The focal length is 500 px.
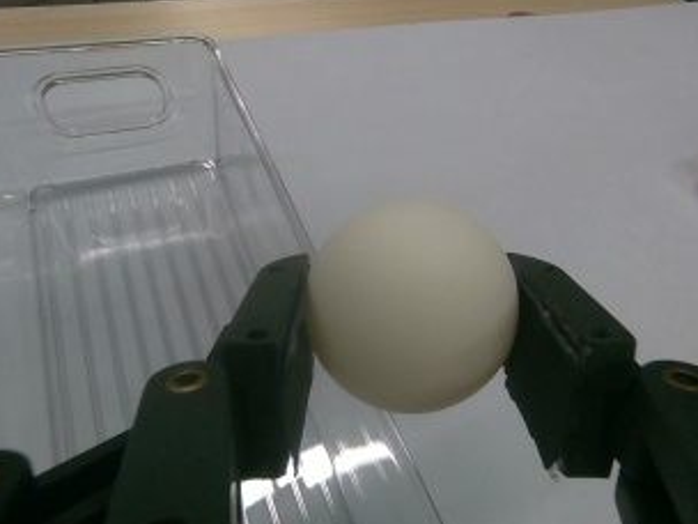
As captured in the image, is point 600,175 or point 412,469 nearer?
point 412,469

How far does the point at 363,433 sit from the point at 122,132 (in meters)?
0.18

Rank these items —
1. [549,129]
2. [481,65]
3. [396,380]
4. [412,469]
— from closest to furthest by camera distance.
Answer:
1. [396,380]
2. [412,469]
3. [549,129]
4. [481,65]

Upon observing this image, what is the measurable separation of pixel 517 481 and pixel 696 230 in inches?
8.34

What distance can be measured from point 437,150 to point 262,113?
11.0 cm

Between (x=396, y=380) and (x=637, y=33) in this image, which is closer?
(x=396, y=380)

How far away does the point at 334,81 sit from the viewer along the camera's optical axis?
33.5 cm

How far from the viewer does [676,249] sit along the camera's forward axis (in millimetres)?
291

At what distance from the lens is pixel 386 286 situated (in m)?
0.07

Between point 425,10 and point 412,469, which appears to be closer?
point 412,469

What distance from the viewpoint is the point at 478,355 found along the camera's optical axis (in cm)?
7.1

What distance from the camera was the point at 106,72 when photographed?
0.723 ft

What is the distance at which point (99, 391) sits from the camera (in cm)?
19.6

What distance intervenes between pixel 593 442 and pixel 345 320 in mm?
36

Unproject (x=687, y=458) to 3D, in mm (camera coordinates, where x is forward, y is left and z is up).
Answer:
(46, -32, -18)

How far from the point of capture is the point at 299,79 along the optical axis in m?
0.33

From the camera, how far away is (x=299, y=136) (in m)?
0.30

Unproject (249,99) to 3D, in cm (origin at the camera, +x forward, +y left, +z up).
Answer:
(30.9, 6.2, 10.1)

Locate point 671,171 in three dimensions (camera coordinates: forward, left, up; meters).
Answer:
(0.336, -0.222, 0.062)

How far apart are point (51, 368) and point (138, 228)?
75 mm

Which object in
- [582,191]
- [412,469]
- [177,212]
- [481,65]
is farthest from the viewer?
[481,65]

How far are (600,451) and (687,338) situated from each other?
0.778 ft

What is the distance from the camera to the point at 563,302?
0.226 feet
